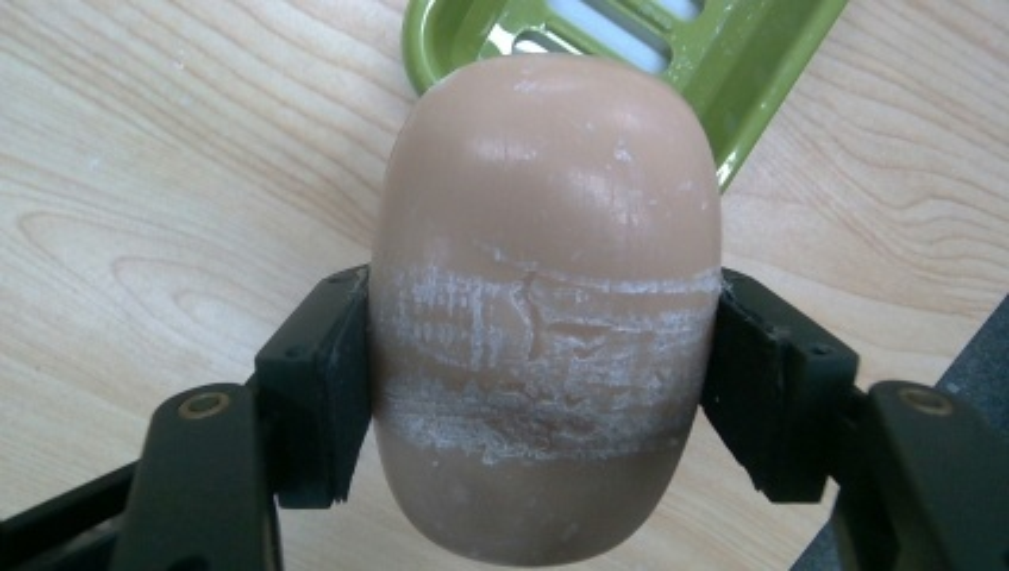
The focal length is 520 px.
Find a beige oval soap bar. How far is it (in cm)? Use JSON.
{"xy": [548, 277], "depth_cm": 7.0}
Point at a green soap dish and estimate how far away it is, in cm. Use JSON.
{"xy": [727, 48], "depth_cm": 14.0}
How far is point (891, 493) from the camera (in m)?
0.057
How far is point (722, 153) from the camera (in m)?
0.126
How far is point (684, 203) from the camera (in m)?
0.074
